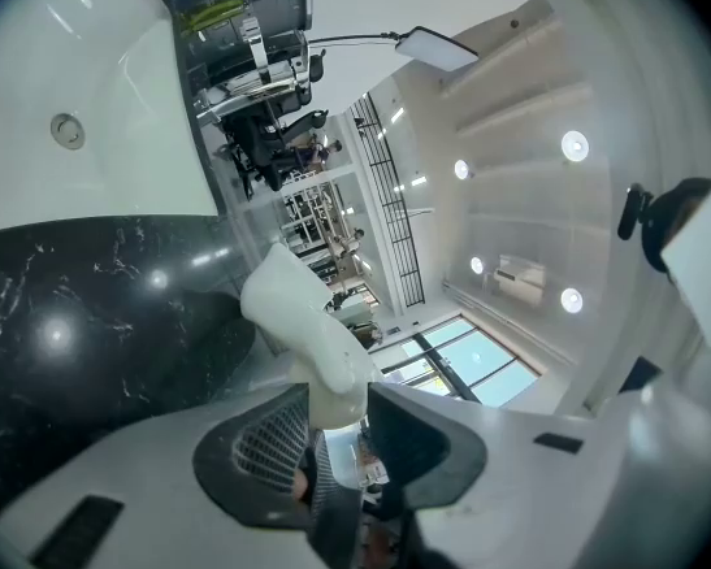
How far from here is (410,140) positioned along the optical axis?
6.07m

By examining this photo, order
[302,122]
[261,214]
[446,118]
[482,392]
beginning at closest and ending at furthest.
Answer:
1. [302,122]
2. [261,214]
3. [482,392]
4. [446,118]

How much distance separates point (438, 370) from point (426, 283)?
368.3cm

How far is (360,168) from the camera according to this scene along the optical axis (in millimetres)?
5825

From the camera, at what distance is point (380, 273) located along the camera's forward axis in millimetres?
7663

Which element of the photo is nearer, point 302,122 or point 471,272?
point 302,122

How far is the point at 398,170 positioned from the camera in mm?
6541

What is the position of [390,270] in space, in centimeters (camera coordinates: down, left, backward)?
(-50.5, -130.2, -725.5)

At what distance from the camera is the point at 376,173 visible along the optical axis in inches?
244.67

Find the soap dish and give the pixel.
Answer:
[303,329]

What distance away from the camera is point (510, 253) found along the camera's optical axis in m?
5.42

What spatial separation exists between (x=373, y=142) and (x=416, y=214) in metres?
2.98

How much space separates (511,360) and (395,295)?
4468 mm

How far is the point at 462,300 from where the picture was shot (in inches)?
287.12

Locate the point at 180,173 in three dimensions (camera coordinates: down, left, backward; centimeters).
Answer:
(-13.0, 19.8, -15.8)

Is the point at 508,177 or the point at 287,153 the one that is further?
the point at 508,177

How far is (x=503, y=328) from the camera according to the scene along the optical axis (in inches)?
216.20

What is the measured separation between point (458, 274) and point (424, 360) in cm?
405.5
